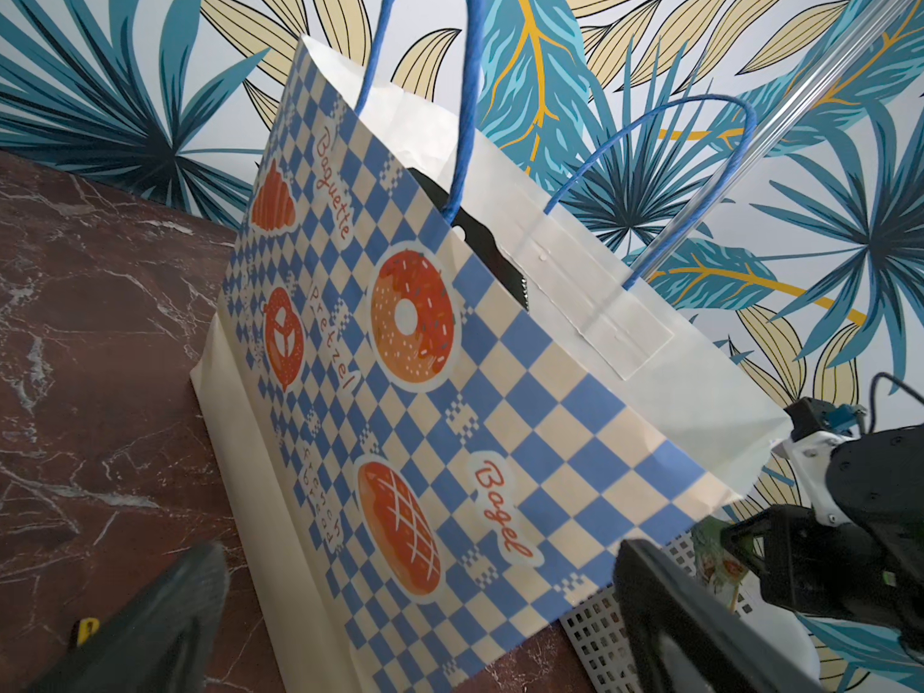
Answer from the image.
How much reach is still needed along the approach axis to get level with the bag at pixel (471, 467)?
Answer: 3.8 cm.
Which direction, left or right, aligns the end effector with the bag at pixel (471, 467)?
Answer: Right.
